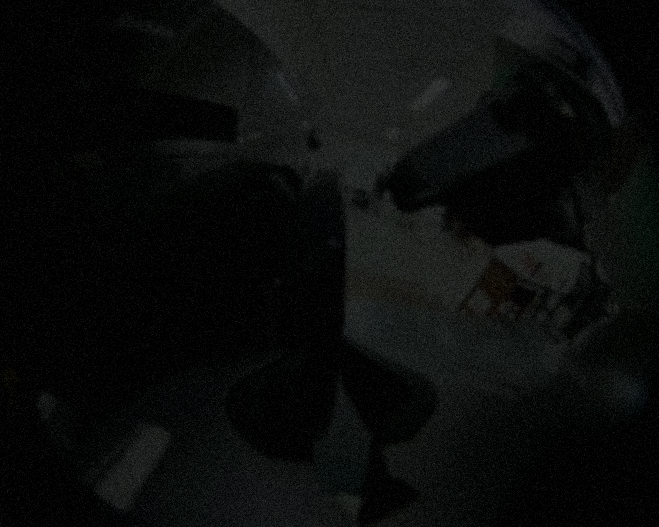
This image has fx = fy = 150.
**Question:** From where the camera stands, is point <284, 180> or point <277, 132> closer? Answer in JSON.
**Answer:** {"answer": "point <277, 132>"}

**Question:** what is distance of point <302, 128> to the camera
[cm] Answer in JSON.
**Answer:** {"answer_cm": 22.4}

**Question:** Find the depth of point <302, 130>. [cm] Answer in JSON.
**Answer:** {"answer_cm": 22.7}

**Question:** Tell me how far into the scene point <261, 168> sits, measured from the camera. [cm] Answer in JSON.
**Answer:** {"answer_cm": 15.4}

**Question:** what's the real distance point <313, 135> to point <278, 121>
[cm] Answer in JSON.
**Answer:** {"answer_cm": 18.2}

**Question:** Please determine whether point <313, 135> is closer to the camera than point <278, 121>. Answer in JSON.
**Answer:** {"answer": false}

